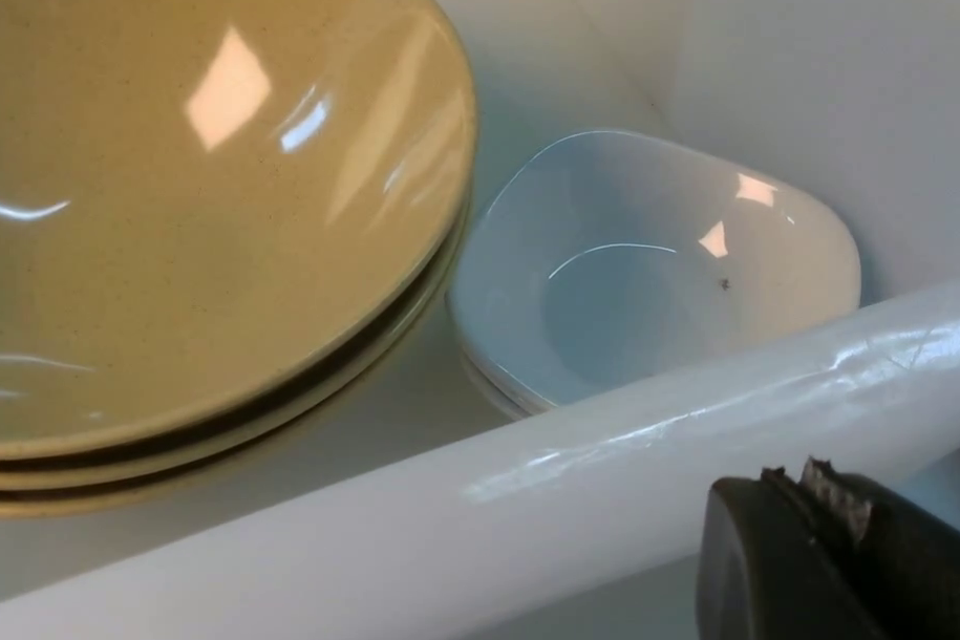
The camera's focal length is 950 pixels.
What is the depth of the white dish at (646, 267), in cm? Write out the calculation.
Physical span: about 12.4 cm
Edge pixels: (452, 306), (810, 195)
Span in pixels = sqrt((810 - 452)^2 + (306 - 195)^2) = 375 px
Distance = focal length * physical span / span in pixels = 950 * 12.4 / 375 = 31.4 cm
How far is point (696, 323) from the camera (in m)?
0.319
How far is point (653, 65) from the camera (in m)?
0.404
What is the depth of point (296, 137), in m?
0.330
